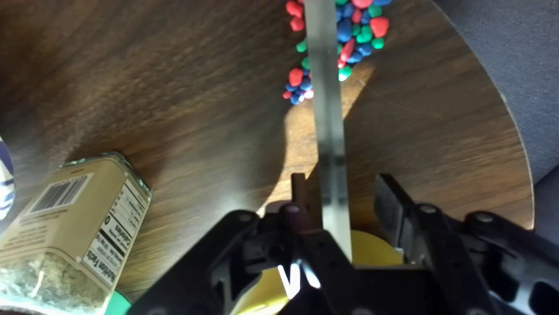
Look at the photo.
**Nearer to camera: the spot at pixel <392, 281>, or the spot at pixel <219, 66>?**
Closer: the spot at pixel <392, 281>

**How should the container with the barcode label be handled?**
Grip its sides gently and keep it upright.

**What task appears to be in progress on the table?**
Sweeping or gathering small colourful pieces with a long flat tool.

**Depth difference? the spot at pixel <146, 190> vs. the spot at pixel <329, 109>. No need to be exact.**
7 cm more distance.

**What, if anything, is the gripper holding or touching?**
The gripper appears to be holding a long, flat, greyish strip-like tool.

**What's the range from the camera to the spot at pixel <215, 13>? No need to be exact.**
14 cm.

